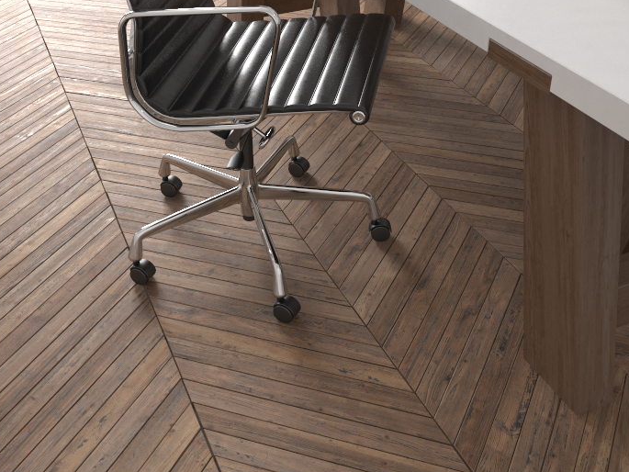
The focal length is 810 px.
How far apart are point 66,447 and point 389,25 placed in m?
1.22

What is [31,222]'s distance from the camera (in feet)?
7.42

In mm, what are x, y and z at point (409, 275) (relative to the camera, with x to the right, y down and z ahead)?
(237, 96, 2086)

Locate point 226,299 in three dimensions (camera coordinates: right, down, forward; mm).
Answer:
(-217, 155, 2005)

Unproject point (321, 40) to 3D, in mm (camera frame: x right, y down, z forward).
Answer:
(19, -471, 1932)

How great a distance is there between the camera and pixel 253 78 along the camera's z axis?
5.96 feet

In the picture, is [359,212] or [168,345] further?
[359,212]

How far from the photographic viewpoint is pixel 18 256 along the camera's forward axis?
214cm

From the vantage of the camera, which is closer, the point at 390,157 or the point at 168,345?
the point at 168,345

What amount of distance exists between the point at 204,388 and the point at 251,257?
46 centimetres

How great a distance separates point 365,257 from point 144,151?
0.87 m

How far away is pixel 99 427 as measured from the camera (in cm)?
169

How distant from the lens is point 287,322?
1.93 meters

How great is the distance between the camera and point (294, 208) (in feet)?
7.60

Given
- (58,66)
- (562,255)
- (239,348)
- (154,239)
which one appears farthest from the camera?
(58,66)

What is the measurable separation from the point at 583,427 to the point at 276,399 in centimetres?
62

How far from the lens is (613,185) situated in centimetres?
154

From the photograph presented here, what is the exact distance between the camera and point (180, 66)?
1856mm

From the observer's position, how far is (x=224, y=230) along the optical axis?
2232mm

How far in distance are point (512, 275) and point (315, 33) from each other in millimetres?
780

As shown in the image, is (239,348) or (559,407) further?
(239,348)

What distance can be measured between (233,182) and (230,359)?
51 centimetres

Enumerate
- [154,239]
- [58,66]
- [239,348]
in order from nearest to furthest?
[239,348]
[154,239]
[58,66]
